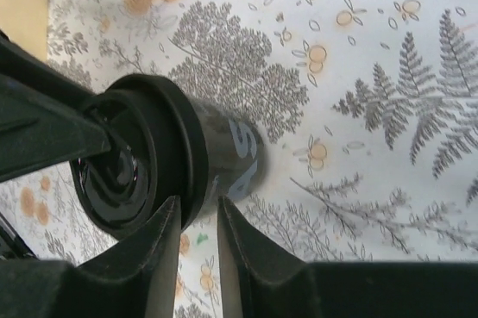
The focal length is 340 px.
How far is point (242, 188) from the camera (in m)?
0.212
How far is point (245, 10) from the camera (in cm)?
23.7
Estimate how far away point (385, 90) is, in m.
0.186
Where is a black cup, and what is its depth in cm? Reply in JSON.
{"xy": [178, 145], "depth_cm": 14.4}
